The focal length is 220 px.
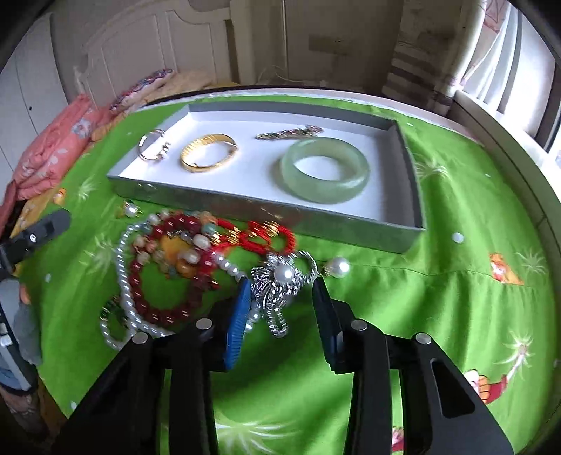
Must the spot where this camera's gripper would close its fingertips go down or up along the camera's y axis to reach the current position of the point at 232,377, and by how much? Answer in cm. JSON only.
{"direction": "down", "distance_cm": 4.5}

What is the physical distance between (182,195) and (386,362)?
167mm

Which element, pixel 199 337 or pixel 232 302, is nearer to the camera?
pixel 199 337

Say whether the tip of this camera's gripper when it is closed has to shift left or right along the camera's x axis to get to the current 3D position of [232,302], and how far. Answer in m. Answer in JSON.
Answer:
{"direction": "left", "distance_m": 0.023}

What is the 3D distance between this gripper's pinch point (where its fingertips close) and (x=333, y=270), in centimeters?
3.3

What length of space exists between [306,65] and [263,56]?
0.702 feet

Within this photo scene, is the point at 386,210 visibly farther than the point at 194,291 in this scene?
Yes

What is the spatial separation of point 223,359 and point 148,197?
0.173 metres

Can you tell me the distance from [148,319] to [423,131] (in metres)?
0.405

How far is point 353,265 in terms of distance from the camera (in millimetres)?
138

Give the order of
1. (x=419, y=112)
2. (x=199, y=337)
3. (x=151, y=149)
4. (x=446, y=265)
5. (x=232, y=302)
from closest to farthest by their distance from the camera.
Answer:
1. (x=199, y=337)
2. (x=232, y=302)
3. (x=446, y=265)
4. (x=151, y=149)
5. (x=419, y=112)

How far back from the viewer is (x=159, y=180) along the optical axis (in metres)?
0.200

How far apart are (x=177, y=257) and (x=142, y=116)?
41.8 centimetres

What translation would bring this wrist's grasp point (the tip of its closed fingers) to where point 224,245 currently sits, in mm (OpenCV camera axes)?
(-41, -27, 15)

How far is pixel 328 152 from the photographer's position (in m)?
0.201

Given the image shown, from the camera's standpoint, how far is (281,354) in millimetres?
106

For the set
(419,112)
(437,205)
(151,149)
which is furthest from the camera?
(419,112)

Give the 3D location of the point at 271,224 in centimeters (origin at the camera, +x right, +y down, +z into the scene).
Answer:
(-0.7, -0.5, 15.1)

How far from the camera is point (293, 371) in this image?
0.325ft

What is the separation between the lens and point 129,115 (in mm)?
376

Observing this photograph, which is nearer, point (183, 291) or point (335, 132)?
point (183, 291)

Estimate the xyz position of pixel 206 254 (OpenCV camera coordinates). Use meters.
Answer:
(-0.050, 0.015, 0.138)

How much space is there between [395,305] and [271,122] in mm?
250

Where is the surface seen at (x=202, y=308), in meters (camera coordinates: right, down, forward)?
(-0.050, 0.048, 0.124)

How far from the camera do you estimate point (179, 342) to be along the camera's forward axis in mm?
62

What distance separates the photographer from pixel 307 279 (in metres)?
0.133

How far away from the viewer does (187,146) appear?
0.215 metres
